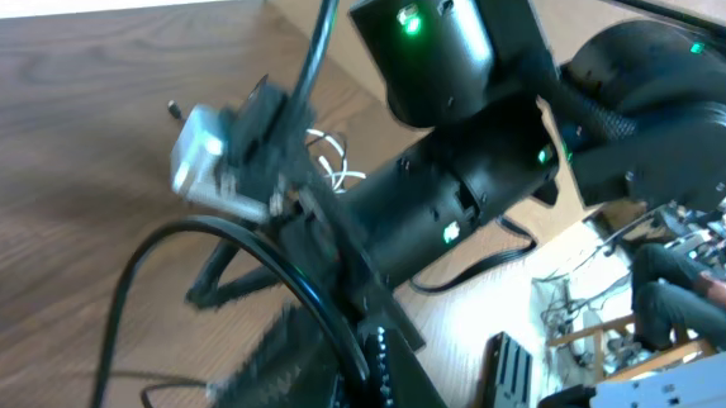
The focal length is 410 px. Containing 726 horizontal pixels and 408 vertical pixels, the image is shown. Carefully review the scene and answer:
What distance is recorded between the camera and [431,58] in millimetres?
163

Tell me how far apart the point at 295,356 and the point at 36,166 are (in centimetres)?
38.2

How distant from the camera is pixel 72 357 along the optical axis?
31.4 centimetres

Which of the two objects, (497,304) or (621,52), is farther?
(497,304)

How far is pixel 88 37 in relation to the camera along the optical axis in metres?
0.532

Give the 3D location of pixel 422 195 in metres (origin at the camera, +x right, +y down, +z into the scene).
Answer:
(0.028, -0.004, 0.191)

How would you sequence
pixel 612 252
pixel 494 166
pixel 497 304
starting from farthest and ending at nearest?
pixel 612 252 > pixel 497 304 > pixel 494 166

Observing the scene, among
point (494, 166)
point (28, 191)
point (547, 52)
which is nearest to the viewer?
point (547, 52)

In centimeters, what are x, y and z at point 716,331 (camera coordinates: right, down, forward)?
(129.5, 46.7, 148.6)

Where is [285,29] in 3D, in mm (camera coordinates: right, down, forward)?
(-162, -365, 863)

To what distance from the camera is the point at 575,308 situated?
2599 millimetres

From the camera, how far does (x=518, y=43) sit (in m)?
0.165

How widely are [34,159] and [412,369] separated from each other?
0.463 m

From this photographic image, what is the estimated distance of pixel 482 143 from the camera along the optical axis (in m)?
0.193

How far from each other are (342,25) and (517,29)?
765 mm

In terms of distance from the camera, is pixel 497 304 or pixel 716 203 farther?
pixel 497 304

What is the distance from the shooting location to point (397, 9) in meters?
0.154

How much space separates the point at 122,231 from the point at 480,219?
1.158ft

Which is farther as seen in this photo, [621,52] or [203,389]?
[203,389]

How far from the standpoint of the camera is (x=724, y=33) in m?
0.179

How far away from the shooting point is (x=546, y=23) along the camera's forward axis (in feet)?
2.375

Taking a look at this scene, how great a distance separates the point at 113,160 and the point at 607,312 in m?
2.875

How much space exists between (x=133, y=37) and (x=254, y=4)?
343mm
